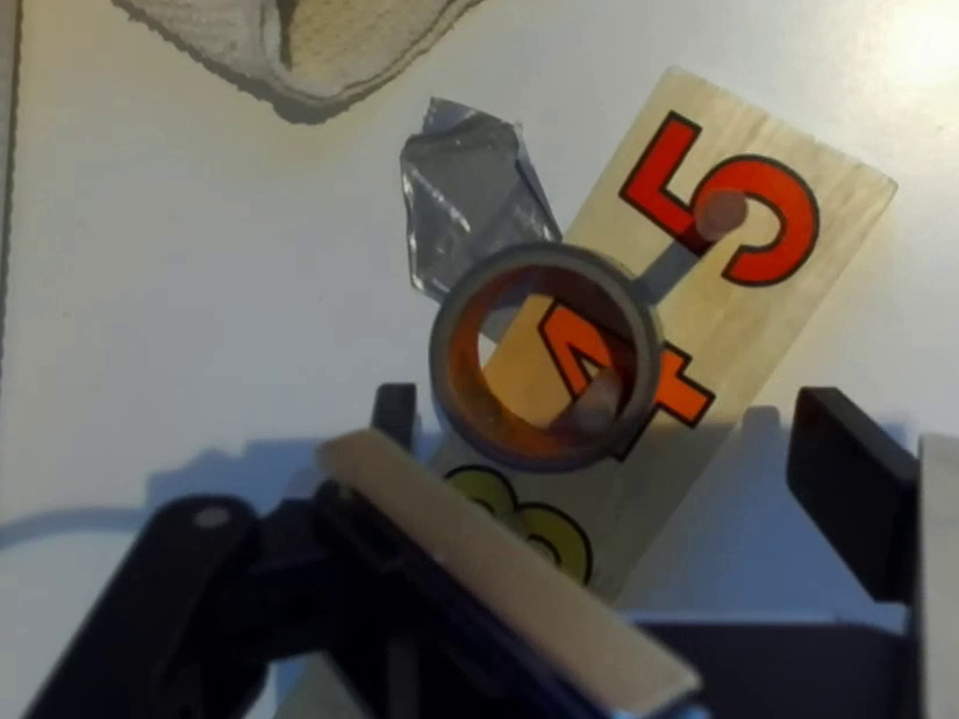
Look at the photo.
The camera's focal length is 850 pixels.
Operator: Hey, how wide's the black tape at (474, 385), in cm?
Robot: 4.8cm
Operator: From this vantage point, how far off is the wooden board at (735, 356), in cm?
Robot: 18.8cm
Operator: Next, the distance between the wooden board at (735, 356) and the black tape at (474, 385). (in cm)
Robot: 5.8cm
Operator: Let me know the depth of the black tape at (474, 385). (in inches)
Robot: 7.6in
